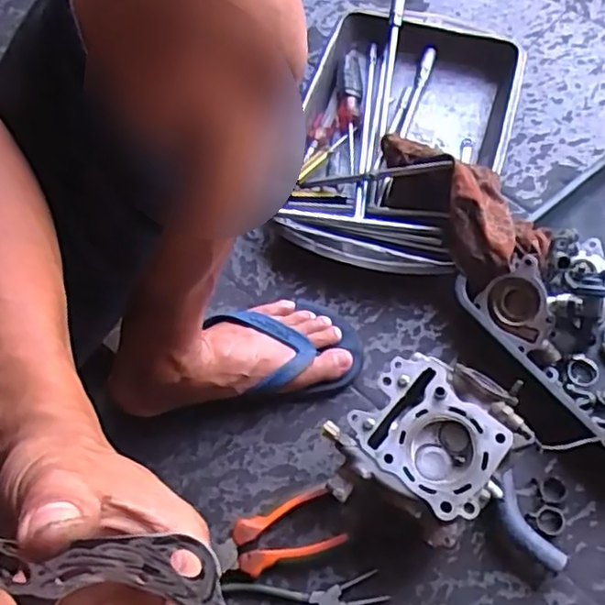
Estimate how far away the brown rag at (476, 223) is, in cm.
70.9
